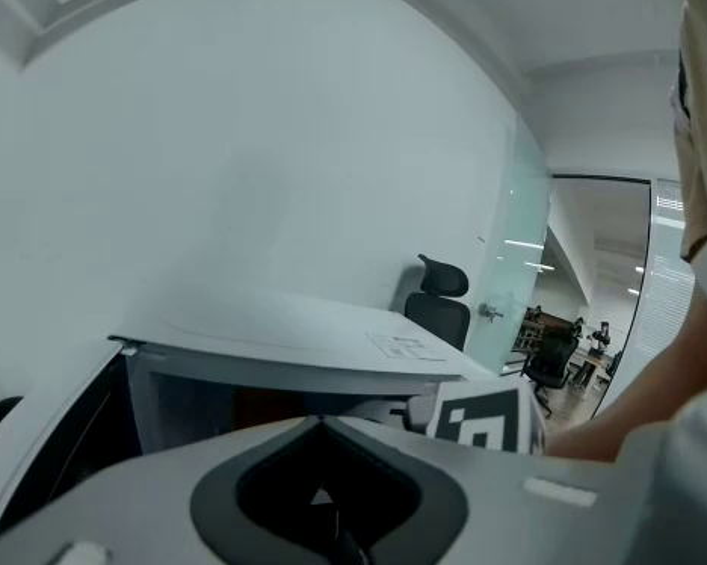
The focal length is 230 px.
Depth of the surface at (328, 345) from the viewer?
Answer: 228 mm
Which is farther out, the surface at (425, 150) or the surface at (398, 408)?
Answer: The surface at (425, 150)
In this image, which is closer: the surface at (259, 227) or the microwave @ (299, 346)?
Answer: The microwave @ (299, 346)
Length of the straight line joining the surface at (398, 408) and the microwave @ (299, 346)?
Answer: 109 mm
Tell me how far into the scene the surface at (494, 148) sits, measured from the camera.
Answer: 1259 mm
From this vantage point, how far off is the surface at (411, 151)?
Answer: 954 mm
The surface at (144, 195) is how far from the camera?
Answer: 507 mm
